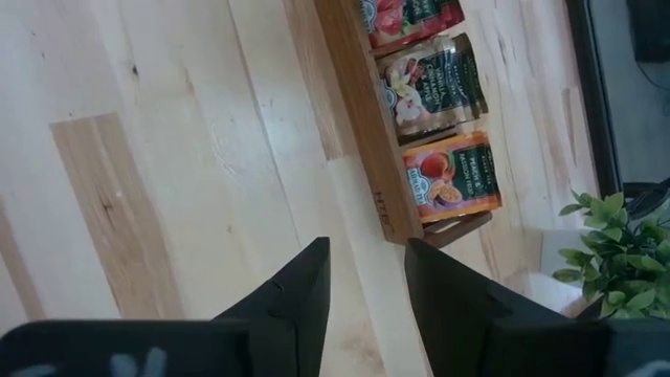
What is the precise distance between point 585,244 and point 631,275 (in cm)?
4.5

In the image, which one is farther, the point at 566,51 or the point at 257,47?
the point at 566,51

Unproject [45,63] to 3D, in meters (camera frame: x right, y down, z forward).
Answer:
(-0.180, -0.079, 0.208)

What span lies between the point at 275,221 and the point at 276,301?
0.685 feet

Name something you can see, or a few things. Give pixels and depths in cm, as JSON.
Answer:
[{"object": "pale sachets", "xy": [433, 83], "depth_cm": 26.2}, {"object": "orange sachets", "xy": [452, 179], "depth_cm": 27.8}]

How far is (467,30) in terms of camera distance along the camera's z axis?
369mm

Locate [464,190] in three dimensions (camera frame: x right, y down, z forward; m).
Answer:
(0.105, -0.001, 0.279)

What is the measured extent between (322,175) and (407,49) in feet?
0.40

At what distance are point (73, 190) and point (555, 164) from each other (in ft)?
1.65

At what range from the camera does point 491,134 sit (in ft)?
1.26

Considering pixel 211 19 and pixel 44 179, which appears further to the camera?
pixel 211 19

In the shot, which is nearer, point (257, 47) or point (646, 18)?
point (257, 47)

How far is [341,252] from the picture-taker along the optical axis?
0.30m

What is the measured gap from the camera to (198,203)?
24.6 centimetres

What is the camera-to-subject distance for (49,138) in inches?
8.18

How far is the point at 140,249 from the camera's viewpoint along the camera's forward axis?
229 mm

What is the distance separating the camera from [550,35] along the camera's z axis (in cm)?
43.2

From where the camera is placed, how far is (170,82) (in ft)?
0.78
